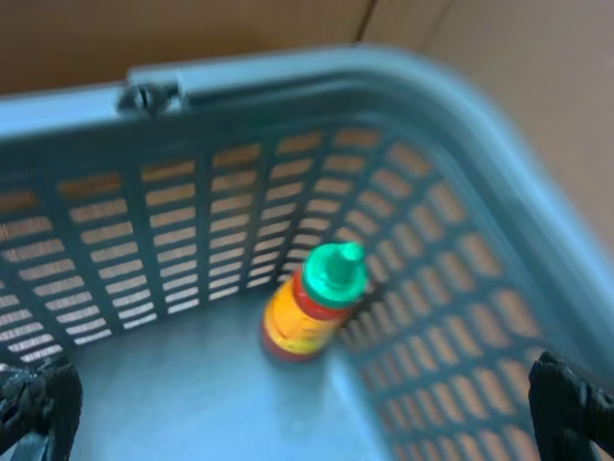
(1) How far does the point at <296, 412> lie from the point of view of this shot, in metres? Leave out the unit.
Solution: 0.363
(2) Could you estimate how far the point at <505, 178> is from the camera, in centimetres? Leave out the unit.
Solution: 22.1
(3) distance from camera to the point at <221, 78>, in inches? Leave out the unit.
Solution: 7.1
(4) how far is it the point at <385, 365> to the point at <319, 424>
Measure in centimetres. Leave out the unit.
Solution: 8.5
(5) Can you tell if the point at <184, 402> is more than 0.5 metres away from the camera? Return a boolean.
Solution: false
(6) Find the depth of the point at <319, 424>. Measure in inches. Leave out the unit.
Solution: 14.3
